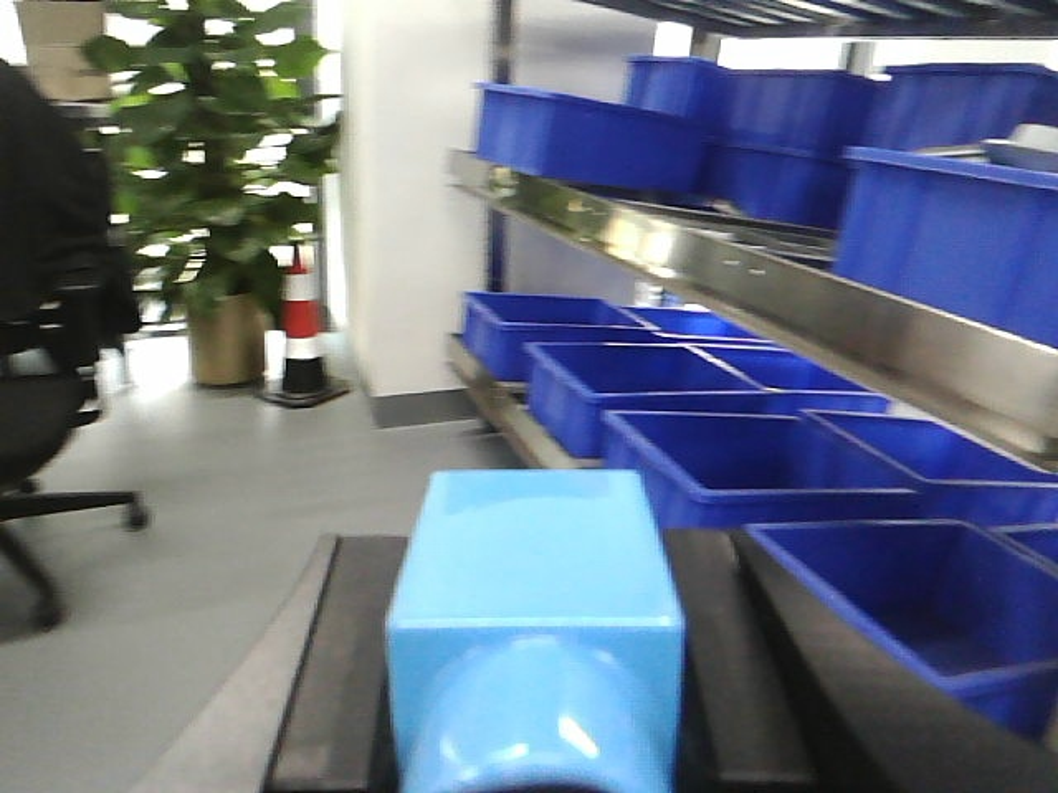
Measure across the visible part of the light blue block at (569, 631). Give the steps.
Physical size ≈ 3.0 cm
Edge pixels: (387, 631), (683, 631)
Apparent size = 683 − 387 = 296 px
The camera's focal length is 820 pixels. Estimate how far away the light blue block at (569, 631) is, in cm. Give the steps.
Depth = focal length × physical size ÷ apparent size = 820 × 3.0 ÷ 296 = 8.3 cm
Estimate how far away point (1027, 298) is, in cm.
79.3
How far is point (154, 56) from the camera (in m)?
2.364
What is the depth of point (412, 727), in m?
0.082
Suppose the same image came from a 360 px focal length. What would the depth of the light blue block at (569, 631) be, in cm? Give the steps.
Depth = focal length × physical size ÷ apparent size = 360 × 3.0 ÷ 296 = 3.6 cm
